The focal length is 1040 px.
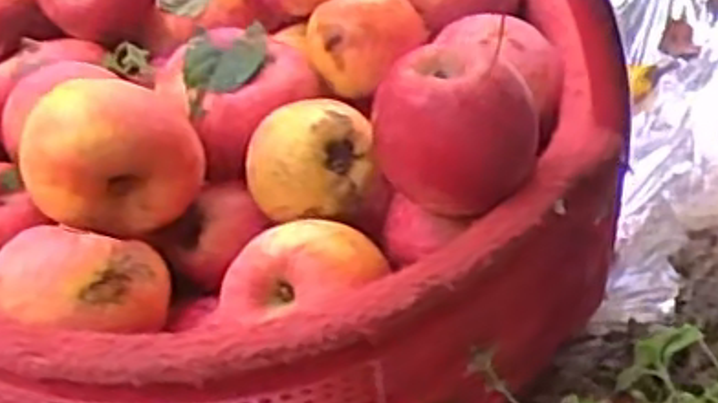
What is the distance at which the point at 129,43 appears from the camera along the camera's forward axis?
60.2cm

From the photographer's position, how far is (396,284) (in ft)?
1.333

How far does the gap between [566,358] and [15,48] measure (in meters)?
0.372

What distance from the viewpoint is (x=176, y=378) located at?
39.2cm

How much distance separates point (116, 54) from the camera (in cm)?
60.0

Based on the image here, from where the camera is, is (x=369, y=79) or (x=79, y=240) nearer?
(x=79, y=240)

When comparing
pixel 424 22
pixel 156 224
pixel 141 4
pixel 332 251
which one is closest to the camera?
pixel 332 251

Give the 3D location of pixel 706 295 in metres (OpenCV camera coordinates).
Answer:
(0.187, 0.051, 0.550)

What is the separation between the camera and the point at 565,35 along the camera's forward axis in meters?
0.531

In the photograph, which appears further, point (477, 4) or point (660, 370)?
point (477, 4)

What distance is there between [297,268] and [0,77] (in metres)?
0.262

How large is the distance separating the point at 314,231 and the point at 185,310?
80 mm

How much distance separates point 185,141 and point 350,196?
79 mm

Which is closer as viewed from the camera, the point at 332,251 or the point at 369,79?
the point at 332,251

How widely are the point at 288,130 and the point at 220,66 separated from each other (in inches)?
2.70

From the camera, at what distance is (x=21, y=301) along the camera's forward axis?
433 millimetres

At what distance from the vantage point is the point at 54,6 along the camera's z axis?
62.7 cm

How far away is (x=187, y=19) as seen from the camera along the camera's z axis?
0.594 metres

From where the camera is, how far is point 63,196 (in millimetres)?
456

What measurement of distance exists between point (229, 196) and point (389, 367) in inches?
4.86

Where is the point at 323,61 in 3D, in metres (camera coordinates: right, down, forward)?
(-0.018, -0.072, 0.530)

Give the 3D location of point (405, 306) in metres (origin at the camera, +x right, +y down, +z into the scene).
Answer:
(0.018, 0.041, 0.403)

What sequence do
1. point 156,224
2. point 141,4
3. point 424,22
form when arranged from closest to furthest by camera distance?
1. point 156,224
2. point 424,22
3. point 141,4
